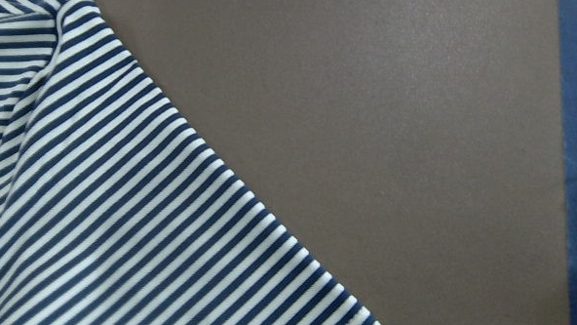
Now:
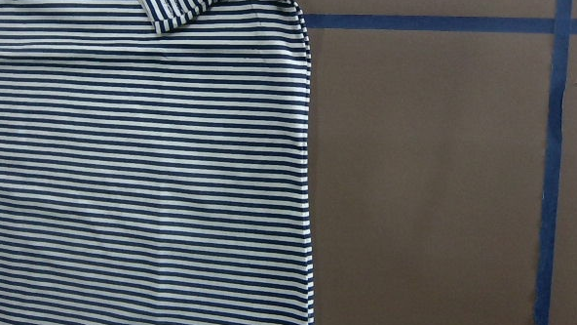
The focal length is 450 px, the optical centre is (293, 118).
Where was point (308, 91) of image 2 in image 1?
out of view
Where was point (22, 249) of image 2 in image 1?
out of view
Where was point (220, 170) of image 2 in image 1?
out of view
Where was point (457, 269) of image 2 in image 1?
out of view
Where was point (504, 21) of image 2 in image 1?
out of view
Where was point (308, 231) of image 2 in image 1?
out of view
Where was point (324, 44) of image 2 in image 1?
out of view
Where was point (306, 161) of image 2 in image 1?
out of view
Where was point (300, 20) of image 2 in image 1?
out of view
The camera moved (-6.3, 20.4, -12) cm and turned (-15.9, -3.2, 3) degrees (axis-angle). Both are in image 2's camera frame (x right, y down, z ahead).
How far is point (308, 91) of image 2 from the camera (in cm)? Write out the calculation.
Same point in image 1: out of view, so can't triangulate
Depth ≈ 31.6 cm
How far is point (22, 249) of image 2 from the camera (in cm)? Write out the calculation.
Same point in image 1: out of view, so can't triangulate
Depth ≈ 34.7 cm
